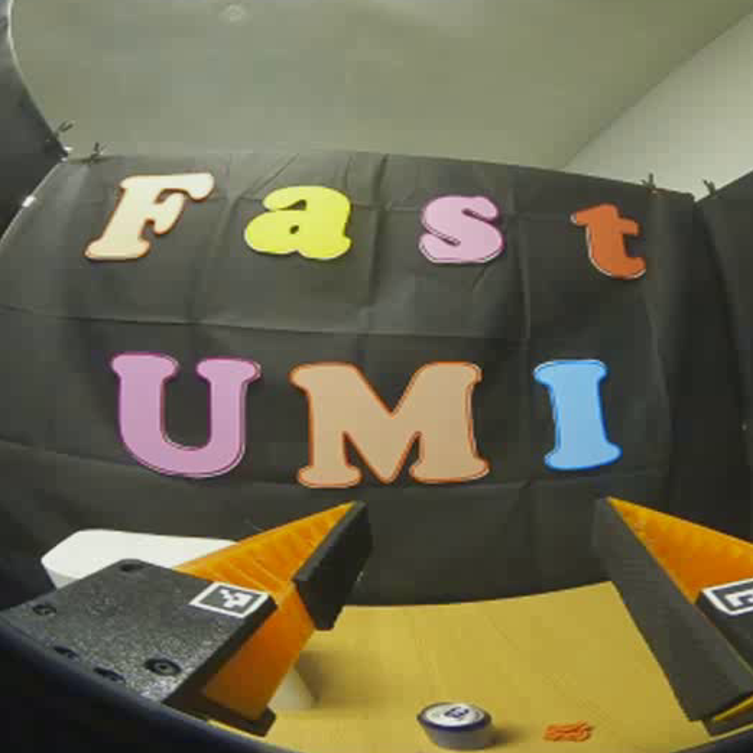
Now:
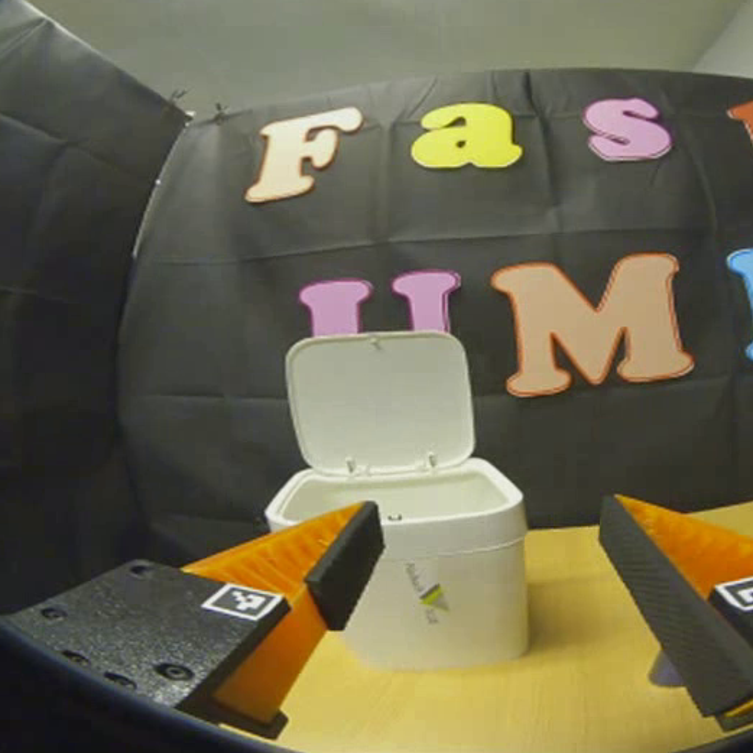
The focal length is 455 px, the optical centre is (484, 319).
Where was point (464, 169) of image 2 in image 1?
[289, 257]
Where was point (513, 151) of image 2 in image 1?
[342, 243]
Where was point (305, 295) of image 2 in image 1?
[117, 364]
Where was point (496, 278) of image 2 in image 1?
[295, 373]
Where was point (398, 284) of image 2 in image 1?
[202, 367]
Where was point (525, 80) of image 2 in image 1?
[380, 166]
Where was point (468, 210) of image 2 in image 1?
[283, 300]
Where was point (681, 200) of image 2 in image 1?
[497, 308]
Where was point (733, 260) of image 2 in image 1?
[540, 372]
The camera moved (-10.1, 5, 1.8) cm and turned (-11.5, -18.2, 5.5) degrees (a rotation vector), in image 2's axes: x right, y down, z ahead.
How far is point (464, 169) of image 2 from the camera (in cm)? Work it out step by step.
In image 1: (289, 257)
Lens distortion: too large to triangulate
Estimated depth ≈ 90.8 cm
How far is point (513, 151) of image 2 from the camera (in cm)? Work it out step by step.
In image 1: (342, 243)
Lens distortion: too large to triangulate
Estimated depth ≈ 91.5 cm
